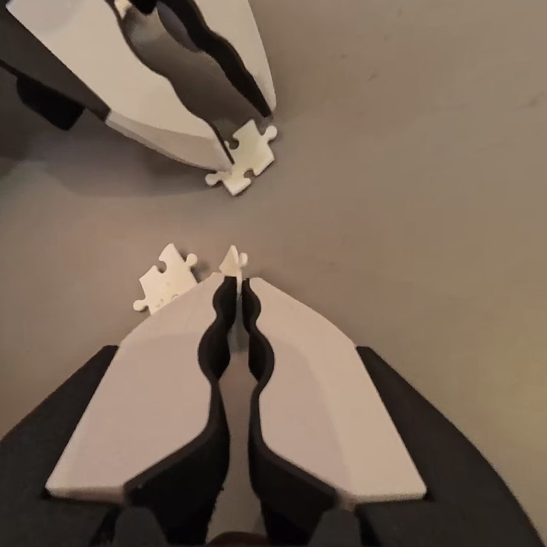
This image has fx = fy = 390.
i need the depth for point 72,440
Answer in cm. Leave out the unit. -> 6.5
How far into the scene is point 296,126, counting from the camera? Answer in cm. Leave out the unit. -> 19.0
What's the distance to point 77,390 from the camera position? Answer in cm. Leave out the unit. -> 7.5
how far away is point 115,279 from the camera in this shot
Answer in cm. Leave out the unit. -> 19.0
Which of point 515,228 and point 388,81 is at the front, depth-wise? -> point 515,228
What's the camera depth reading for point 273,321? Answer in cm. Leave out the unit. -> 10.2
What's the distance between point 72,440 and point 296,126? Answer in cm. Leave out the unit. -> 16.5
